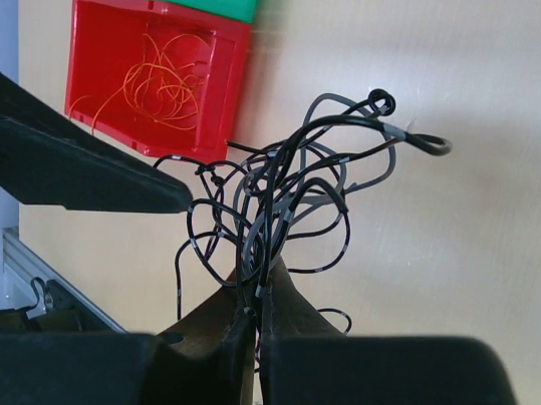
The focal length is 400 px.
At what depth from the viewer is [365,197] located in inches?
11.82

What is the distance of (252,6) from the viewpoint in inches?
12.25

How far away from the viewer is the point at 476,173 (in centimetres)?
25.2

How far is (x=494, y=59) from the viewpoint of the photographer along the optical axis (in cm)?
23.9

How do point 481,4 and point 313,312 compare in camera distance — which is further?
point 481,4

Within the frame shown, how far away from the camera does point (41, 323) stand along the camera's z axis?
55.5 centimetres

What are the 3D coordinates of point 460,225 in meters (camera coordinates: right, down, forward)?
(0.127, 0.015, 0.261)

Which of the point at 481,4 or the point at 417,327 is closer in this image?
the point at 481,4

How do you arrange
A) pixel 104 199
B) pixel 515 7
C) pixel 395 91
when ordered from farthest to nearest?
pixel 395 91 > pixel 515 7 > pixel 104 199

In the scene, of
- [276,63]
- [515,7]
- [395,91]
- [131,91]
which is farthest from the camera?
[131,91]

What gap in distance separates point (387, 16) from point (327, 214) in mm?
151

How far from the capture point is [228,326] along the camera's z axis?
3.15 inches

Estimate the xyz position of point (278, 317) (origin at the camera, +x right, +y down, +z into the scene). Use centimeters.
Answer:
(0.2, 2.5, 8.5)

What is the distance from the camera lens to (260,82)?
0.35 meters

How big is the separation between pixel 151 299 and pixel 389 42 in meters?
0.39

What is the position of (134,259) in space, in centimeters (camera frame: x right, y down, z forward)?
(-17.0, 7.1, 49.8)

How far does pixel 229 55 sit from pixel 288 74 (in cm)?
5.0

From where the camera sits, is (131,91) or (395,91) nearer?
(395,91)

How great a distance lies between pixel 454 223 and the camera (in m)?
0.26

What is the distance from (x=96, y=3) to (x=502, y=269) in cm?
40.7

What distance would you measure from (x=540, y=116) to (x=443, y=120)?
2.15 inches

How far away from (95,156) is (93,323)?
1.704 ft

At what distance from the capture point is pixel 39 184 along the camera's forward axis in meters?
0.14
